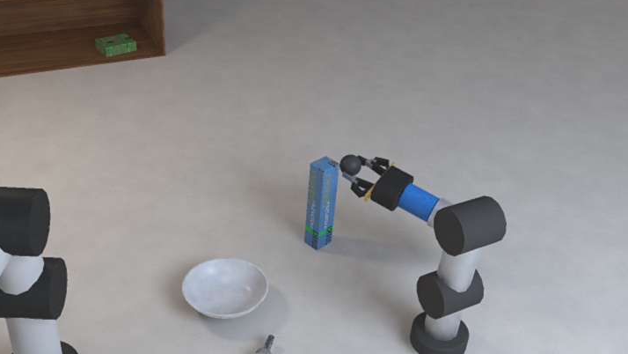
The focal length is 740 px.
what depth is the box at 321,202 at
Use m.
1.43

Which of these is closer to the viewer: the ball at 350,164 or the point at 468,225?
point at 468,225

The point at 324,217 is how far from the camera in m?
1.46

Please tell me the depth of the bowl at 225,287 as seen from the camera. Use m.
1.38

